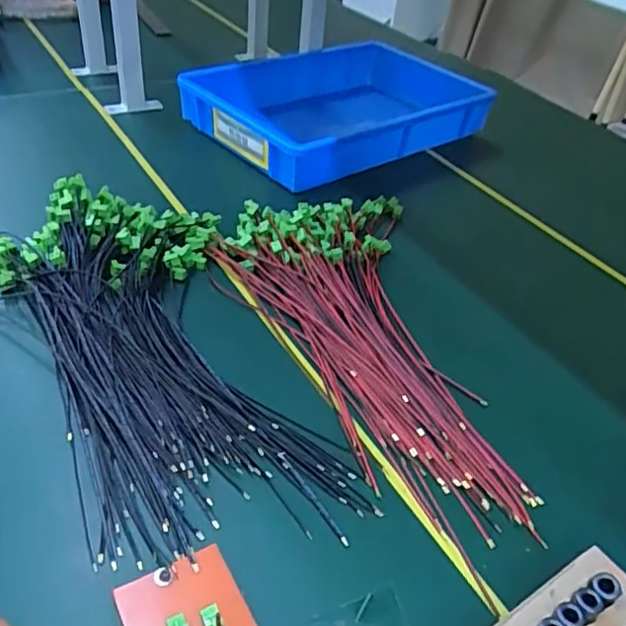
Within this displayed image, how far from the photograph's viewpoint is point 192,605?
1.266ft

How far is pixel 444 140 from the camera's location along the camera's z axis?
986mm

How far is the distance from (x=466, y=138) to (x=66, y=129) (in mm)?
617

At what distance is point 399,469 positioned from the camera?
501 millimetres

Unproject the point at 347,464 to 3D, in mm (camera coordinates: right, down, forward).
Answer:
(27, 122, 492)

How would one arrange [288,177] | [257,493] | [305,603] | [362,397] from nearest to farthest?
[305,603]
[257,493]
[362,397]
[288,177]

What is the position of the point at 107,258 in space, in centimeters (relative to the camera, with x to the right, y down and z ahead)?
(-21.2, -5.6, 63.1)

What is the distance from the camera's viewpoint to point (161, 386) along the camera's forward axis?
52.5cm

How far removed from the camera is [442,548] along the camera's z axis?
17.40 inches

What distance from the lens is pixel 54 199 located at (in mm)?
651

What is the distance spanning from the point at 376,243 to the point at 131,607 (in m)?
0.464

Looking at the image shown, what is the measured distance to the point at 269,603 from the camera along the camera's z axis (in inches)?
15.95

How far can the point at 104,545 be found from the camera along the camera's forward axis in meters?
0.419

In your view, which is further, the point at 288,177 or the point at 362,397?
the point at 288,177

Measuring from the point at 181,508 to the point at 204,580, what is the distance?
0.199 ft

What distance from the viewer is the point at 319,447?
1.637 feet

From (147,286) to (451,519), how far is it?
13.92 inches

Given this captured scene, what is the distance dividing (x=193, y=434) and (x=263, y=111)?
26.56 inches

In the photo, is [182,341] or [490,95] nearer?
[182,341]

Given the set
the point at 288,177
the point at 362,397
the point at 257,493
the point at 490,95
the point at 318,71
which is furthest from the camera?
the point at 318,71

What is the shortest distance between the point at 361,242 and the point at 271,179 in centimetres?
19.0

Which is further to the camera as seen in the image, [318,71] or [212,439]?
[318,71]

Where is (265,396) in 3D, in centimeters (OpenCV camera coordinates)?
(-4.1, 7.2, 52.8)
